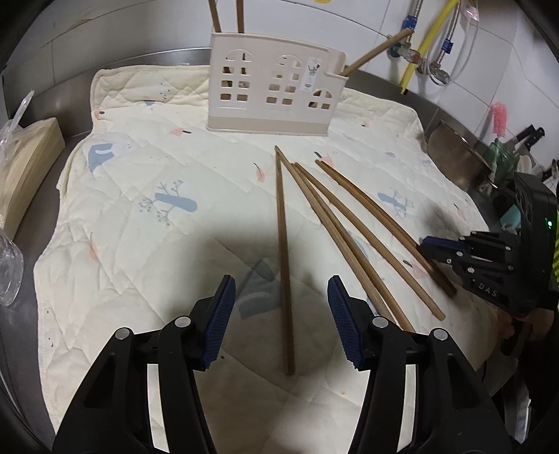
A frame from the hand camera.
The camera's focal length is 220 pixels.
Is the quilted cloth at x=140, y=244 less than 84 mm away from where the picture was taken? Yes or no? No
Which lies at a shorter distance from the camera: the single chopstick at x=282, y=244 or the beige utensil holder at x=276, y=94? The single chopstick
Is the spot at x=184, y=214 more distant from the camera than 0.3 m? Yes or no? No
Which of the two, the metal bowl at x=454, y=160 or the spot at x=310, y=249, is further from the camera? The metal bowl at x=454, y=160
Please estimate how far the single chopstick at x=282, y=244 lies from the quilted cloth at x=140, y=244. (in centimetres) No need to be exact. About 12 cm
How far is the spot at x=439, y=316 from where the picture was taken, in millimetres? About 157 mm
